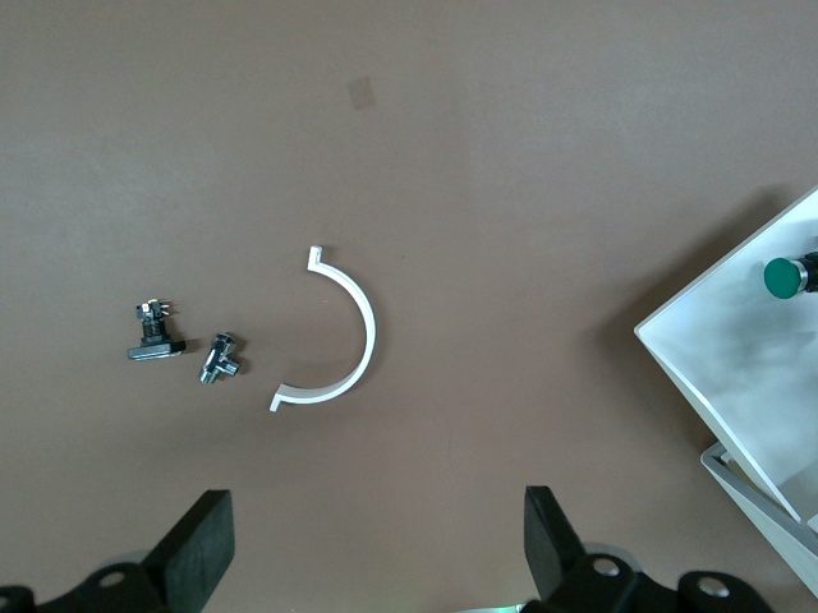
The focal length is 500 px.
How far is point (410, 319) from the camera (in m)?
0.562
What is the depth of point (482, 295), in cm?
55.5
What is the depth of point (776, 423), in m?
0.534
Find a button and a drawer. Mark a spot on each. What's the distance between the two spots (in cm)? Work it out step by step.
Button: pixel (782, 277), depth ≈ 45.5 cm
Drawer: pixel (729, 339), depth ≈ 51.6 cm
Difference in the image plane ≈ 6.1 cm
Depth difference = 51.6 - 45.5 = 6.1 cm
Distance = √(difference in the image plane² + depth difference²) = √(6.1² + 6.1²) = 8.6 cm
